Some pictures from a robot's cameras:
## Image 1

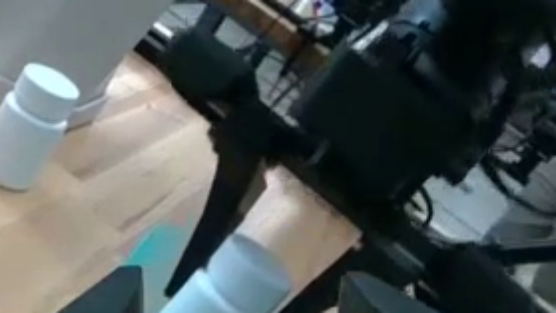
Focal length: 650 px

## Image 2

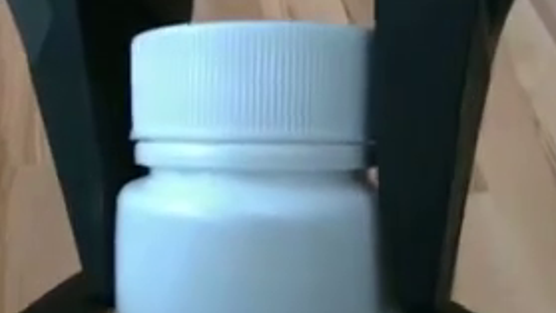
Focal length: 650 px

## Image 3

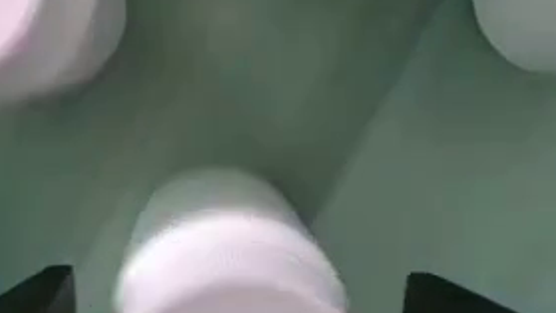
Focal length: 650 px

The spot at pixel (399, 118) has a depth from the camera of 167 millimetres.
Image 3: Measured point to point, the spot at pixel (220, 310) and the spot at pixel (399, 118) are 94 millimetres apart.
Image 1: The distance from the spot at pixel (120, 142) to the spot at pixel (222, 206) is 277 millimetres.
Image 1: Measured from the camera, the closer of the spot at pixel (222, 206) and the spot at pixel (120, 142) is the spot at pixel (222, 206).
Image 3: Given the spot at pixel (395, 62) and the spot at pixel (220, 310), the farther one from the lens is the spot at pixel (395, 62).
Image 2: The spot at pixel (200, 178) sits 80 millimetres from the camera.
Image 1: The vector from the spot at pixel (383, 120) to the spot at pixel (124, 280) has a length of 157 millimetres.
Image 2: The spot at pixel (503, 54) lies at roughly 449 millimetres from the camera.
